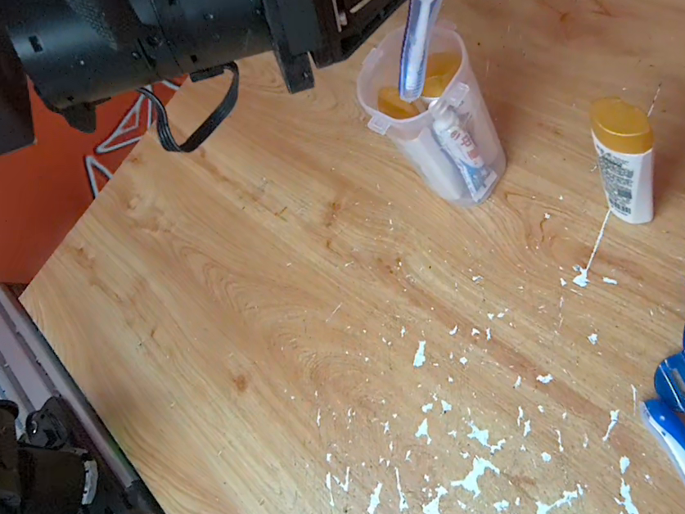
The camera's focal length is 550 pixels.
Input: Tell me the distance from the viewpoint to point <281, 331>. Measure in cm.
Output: 52.5 centimeters
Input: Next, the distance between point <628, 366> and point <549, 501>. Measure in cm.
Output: 10.2 centimeters
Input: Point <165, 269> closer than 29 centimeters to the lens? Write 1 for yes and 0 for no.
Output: 0
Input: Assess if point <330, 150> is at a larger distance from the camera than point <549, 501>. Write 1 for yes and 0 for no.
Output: 1
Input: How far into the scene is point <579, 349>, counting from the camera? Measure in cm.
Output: 38.5 centimeters
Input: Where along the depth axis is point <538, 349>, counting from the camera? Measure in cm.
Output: 40.0 centimeters
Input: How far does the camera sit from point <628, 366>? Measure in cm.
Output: 36.4 centimeters
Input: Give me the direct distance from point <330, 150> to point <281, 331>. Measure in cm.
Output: 18.0 centimeters
